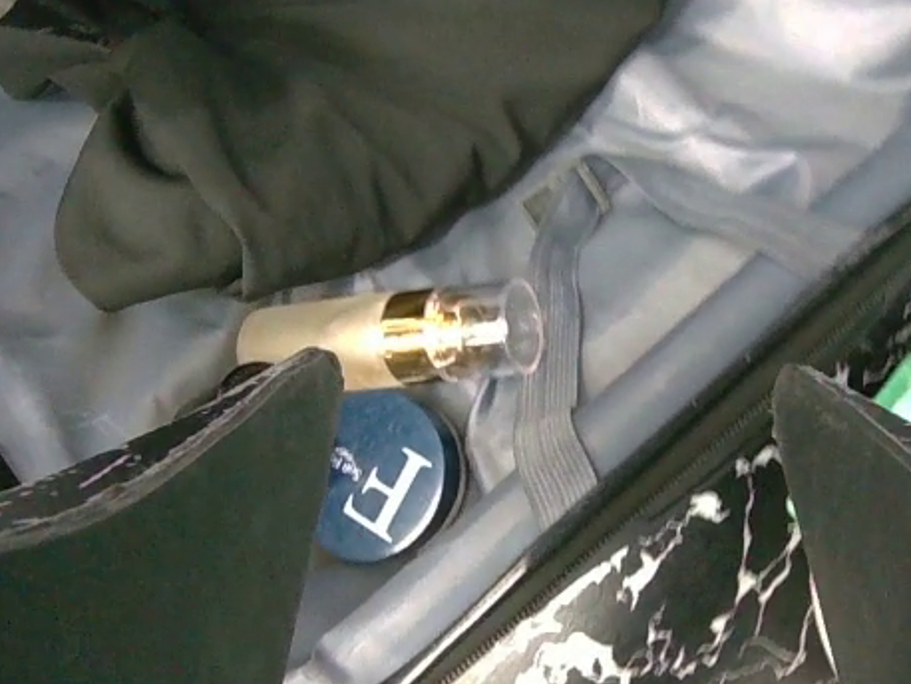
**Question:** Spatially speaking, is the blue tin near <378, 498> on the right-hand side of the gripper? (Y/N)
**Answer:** N

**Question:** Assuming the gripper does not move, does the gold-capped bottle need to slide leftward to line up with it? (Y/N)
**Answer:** N

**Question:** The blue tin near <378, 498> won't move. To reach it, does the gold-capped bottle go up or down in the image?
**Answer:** Down

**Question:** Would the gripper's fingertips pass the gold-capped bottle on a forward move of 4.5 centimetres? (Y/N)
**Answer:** N

